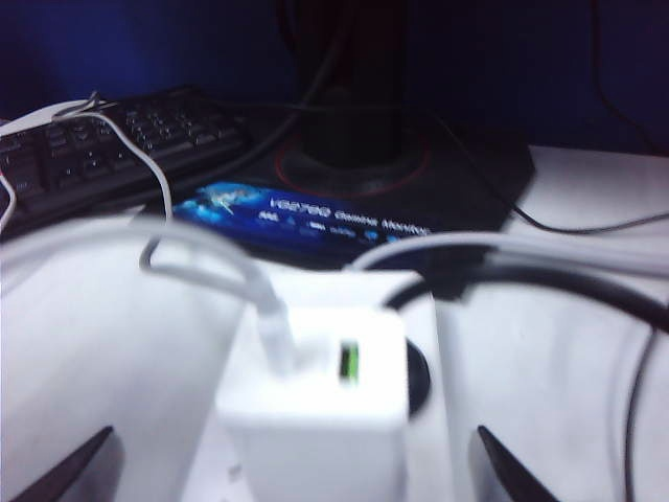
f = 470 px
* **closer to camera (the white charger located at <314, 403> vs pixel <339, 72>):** The white charger located at <314, 403>.
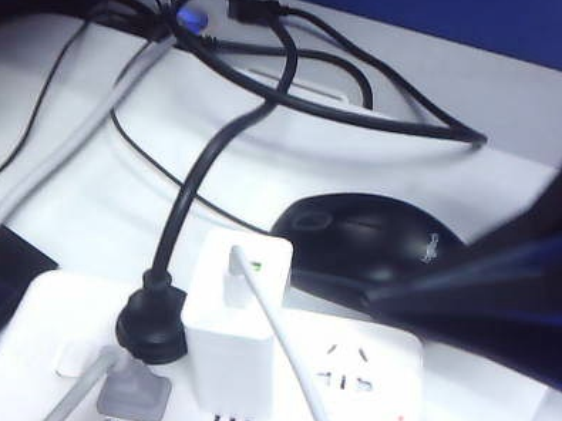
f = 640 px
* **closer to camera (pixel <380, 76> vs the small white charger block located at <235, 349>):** The small white charger block located at <235, 349>.
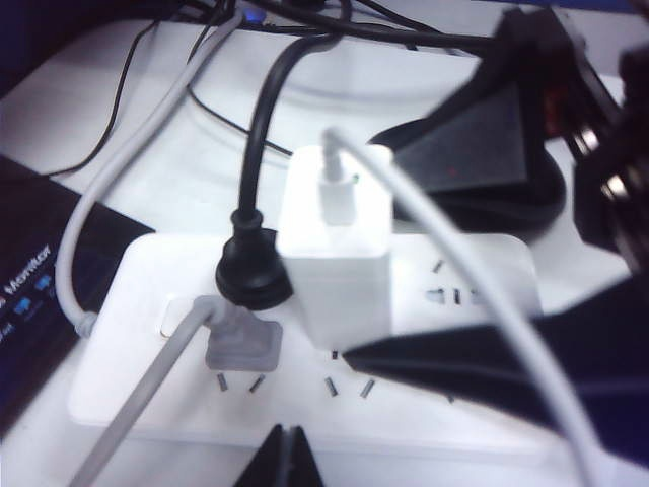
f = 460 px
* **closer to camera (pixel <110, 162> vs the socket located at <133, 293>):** The socket located at <133, 293>.
